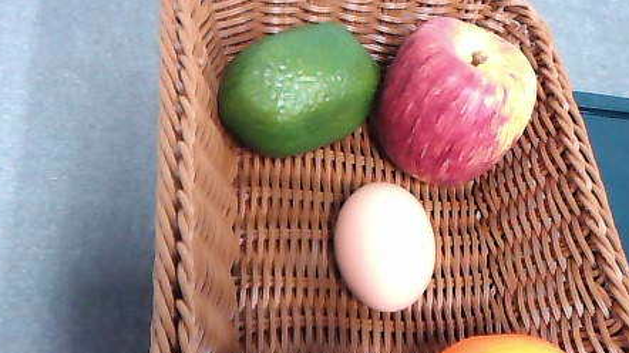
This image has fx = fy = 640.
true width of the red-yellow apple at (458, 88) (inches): 2.6
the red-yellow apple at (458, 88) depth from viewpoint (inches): 11.0
